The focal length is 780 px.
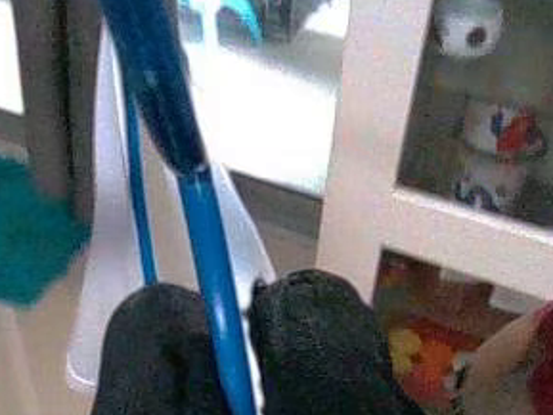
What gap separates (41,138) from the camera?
1.028m

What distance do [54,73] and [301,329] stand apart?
958 millimetres

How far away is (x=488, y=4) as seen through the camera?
601mm

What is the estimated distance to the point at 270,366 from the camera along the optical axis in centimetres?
7.3

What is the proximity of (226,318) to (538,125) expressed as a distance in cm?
61.2

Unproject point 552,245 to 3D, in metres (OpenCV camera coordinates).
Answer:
(0.222, 0.032, 0.653)

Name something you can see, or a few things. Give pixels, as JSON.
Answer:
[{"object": "blue plastic hanger", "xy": [150, 77]}]

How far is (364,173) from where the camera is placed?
2.182 ft

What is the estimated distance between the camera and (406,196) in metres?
0.663

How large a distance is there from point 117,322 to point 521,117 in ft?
1.977

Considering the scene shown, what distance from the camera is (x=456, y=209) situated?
2.159 feet

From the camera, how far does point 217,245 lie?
74mm

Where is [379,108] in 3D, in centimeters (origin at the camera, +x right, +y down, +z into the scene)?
(8.0, -7.8, 63.2)

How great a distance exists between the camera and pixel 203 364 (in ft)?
0.241
